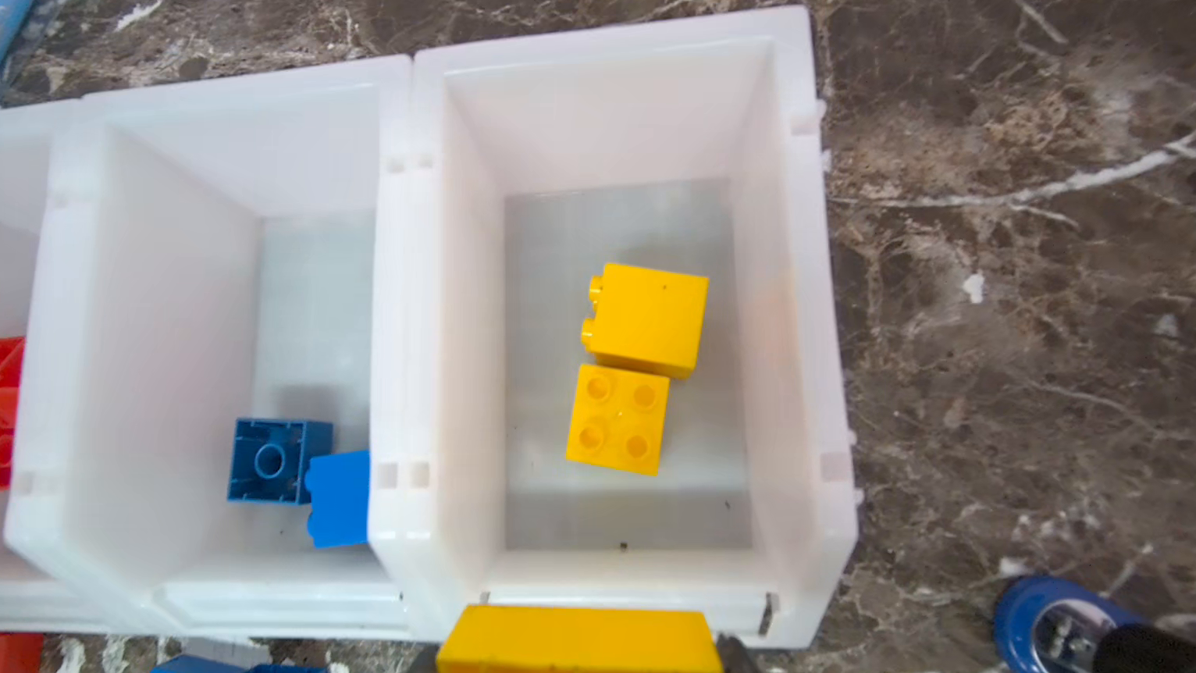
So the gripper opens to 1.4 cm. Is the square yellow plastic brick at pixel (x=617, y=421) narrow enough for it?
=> No
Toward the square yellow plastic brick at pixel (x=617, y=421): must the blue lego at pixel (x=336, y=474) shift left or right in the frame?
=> Right
